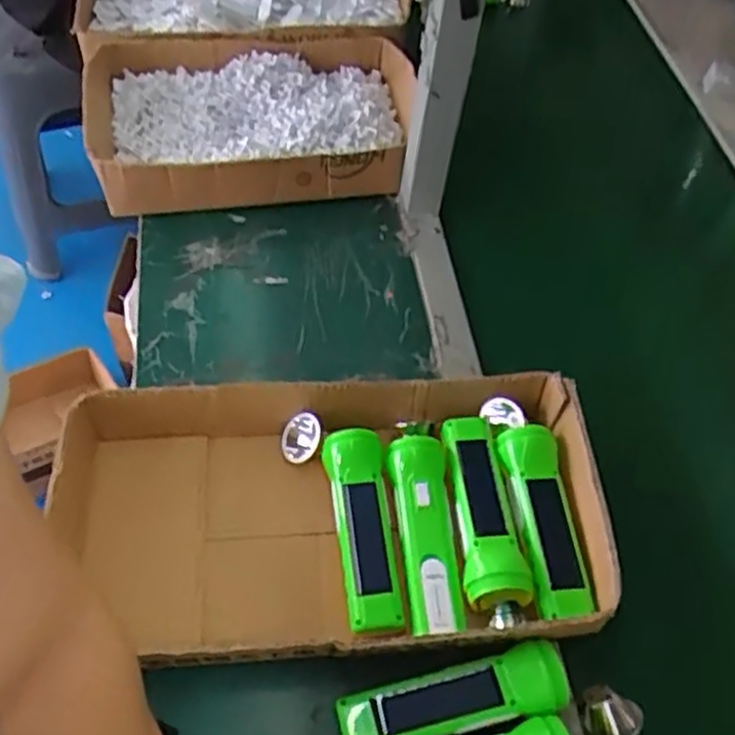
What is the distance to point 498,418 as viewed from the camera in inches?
26.57

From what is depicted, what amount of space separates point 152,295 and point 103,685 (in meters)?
0.470

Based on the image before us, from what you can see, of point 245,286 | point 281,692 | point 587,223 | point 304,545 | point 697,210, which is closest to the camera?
point 281,692

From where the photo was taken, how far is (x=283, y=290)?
0.788 metres

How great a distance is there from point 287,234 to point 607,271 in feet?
2.146

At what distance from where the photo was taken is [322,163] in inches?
32.06

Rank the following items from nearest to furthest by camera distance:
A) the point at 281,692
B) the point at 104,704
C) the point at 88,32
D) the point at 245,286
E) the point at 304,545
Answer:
the point at 104,704 → the point at 281,692 → the point at 304,545 → the point at 245,286 → the point at 88,32

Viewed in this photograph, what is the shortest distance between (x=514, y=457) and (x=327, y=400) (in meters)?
0.166

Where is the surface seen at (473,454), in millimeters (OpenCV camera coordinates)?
(90, 75, 646)

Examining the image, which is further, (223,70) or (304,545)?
(223,70)

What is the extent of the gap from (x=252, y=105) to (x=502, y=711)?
27.83 inches

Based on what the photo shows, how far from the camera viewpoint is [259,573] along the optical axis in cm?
61.7

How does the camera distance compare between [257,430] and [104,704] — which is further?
[257,430]

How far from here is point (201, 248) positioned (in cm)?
80.4

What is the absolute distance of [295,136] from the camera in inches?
33.39

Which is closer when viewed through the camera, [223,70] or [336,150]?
[336,150]

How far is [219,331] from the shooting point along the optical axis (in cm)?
75.3

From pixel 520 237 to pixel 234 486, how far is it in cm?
79.2

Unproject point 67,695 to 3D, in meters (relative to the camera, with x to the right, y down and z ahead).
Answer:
(-0.143, 0.156, 0.352)

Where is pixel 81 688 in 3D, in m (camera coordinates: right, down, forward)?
(-0.139, 0.156, 0.358)

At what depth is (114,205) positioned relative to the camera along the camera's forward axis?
808 millimetres

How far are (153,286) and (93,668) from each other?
48.4 cm

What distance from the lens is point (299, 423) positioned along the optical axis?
652mm
